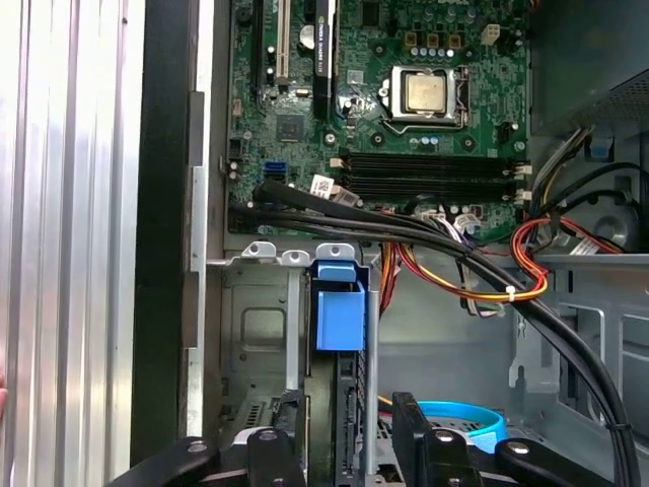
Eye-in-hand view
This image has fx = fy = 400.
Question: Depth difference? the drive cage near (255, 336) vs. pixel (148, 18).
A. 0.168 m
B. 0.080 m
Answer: A.

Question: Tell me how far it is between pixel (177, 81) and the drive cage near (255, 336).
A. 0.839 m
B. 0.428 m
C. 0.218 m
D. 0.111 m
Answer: C.

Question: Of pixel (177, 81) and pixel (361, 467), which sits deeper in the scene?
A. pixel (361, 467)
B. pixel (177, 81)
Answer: A.

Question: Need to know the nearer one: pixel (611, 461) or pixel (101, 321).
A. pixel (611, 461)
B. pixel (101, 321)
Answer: A.

